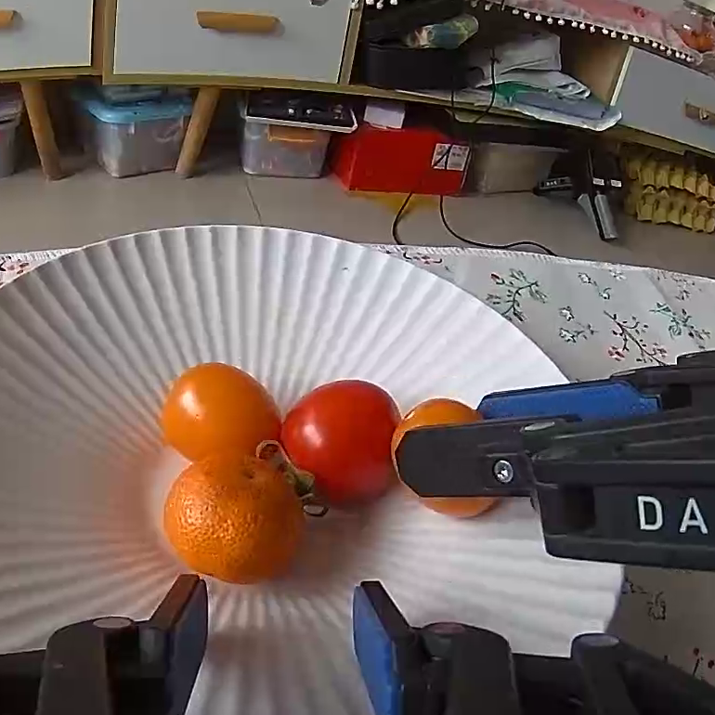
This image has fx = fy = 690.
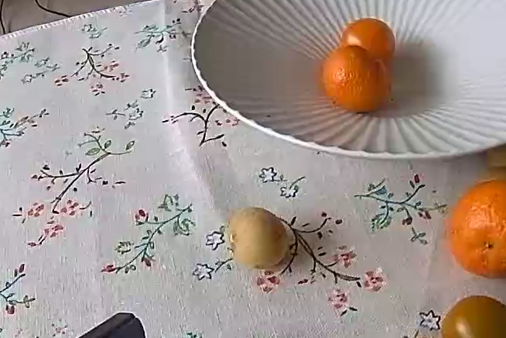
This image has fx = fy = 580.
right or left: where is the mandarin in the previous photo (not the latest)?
Left
